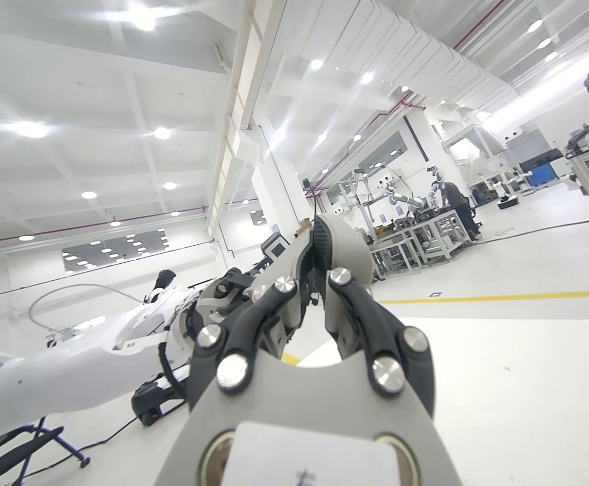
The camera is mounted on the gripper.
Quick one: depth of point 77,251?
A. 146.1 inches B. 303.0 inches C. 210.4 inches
C.
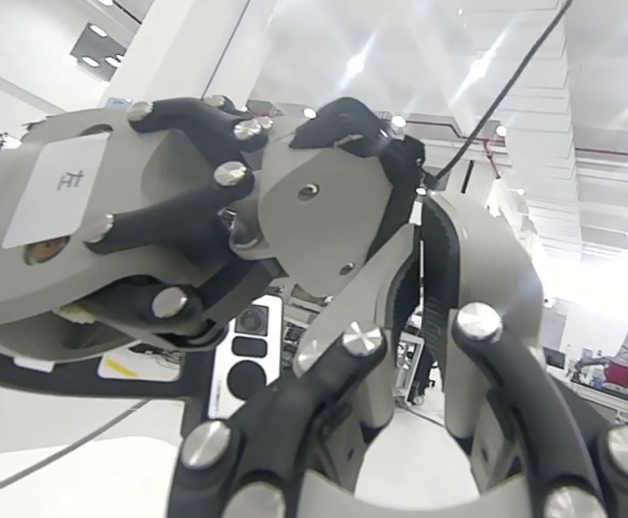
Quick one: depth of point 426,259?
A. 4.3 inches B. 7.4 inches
A.
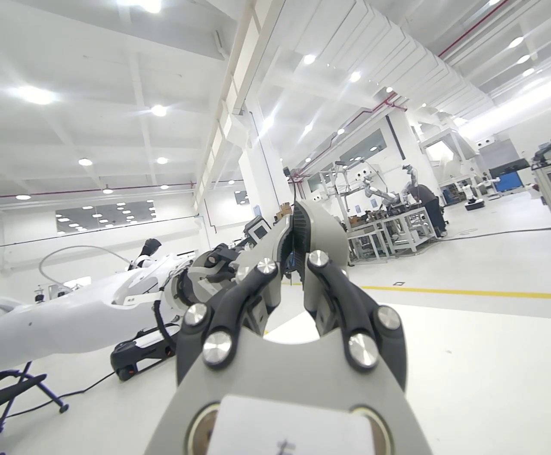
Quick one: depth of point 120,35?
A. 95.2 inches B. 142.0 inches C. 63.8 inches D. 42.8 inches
A.
